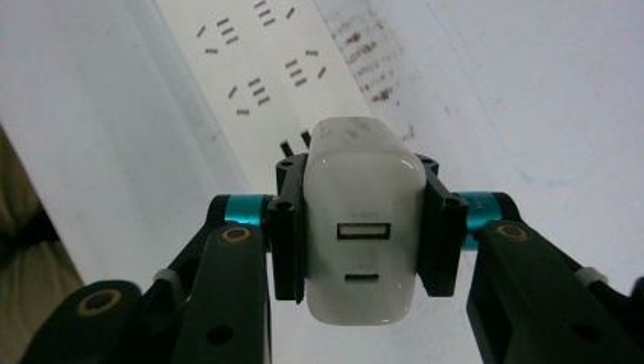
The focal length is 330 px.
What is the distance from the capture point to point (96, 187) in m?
0.220

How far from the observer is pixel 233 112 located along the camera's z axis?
0.198 metres

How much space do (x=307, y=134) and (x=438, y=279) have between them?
131mm

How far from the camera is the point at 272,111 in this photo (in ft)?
0.654

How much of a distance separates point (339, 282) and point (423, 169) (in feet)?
0.129

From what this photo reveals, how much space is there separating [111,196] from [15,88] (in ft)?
0.316

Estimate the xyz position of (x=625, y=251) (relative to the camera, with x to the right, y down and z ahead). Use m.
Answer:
(0.219, 0.050, 0.237)

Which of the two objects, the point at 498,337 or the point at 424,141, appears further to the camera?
the point at 424,141

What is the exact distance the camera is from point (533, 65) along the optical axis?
23.9 cm

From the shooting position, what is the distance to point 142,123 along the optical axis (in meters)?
0.223

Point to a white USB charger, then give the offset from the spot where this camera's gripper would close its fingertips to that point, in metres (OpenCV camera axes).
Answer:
(363, 231), offset (0.003, 0.007, -0.023)

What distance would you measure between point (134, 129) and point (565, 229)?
0.311 meters

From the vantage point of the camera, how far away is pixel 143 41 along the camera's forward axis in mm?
225

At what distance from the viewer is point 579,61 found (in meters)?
0.240

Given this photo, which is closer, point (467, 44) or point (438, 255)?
point (438, 255)

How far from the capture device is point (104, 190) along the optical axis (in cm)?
22.1

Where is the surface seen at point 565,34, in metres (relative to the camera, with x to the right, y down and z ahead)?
(0.179, -0.109, 0.241)

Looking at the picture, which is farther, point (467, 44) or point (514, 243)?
point (467, 44)
